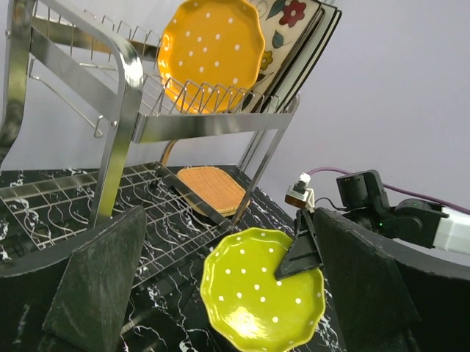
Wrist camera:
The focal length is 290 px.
Toward the orange plate at pixel 213,40, does the dotted green plate at pixel 261,313 need to move up or down in the image?
Up.
Can you confirm whether the gripper is to the right of the orange plate at pixel 213,40? Return a boolean.
True
hand right of the dotted green plate at pixel 261,313? Return a boolean.
False
